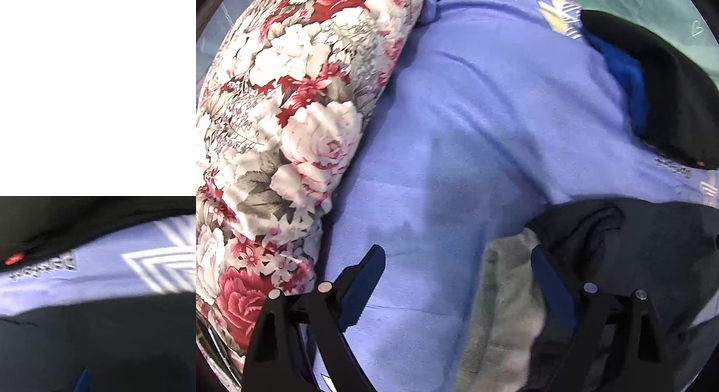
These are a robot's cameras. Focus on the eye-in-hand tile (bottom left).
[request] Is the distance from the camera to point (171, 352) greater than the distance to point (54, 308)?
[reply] no
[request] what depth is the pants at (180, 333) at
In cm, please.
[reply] 14.7 centimetres
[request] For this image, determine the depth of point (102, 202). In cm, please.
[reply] 15.6 centimetres
